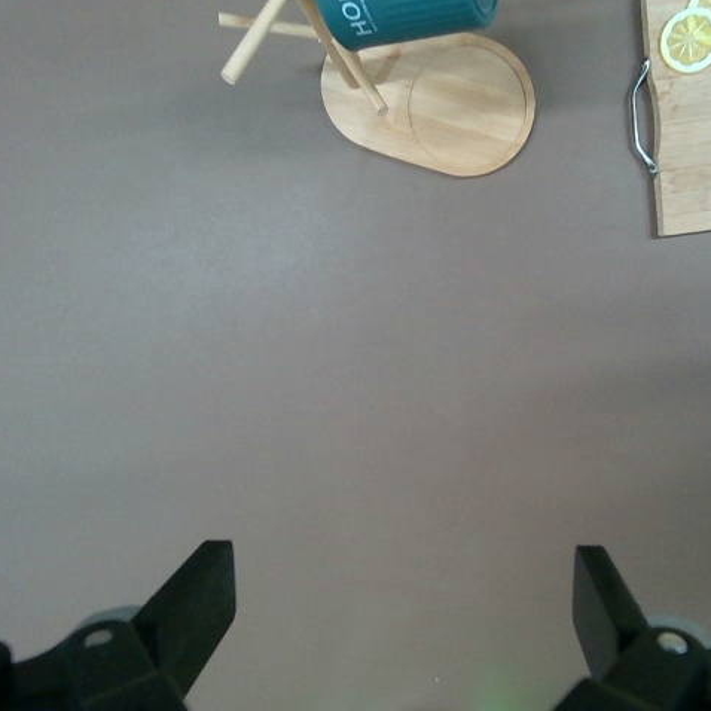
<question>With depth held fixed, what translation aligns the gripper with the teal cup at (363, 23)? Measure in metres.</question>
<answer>Left 0.038 m, up 0.252 m.</answer>
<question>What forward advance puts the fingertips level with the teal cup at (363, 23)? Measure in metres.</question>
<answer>0.210 m.</answer>
